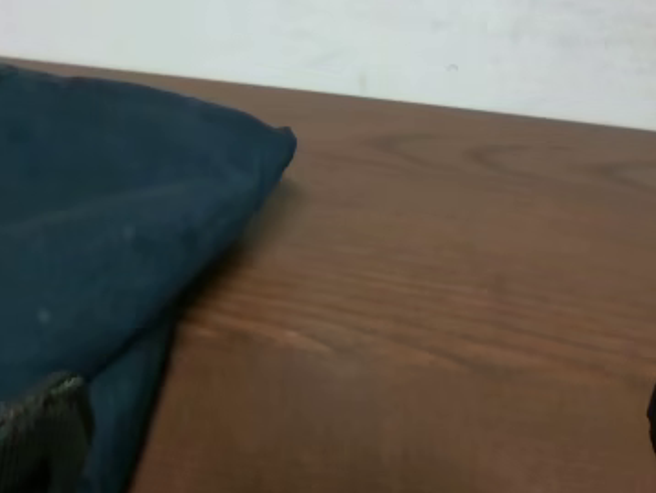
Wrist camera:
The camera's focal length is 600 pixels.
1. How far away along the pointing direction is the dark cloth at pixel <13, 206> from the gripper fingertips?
7.6 inches
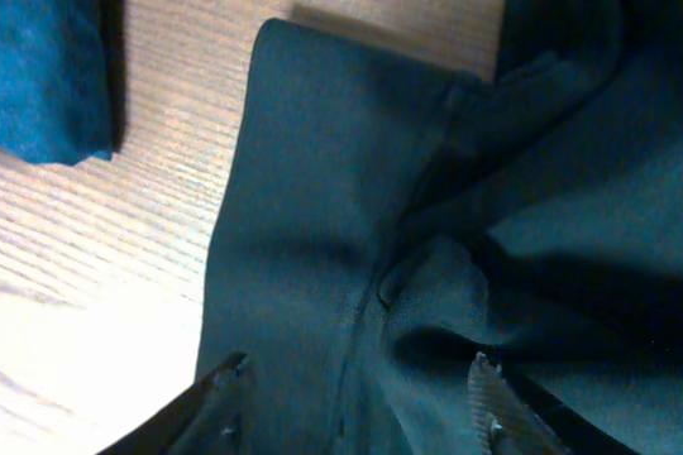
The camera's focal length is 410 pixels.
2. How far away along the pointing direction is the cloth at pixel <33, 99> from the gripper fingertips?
2.5 inches
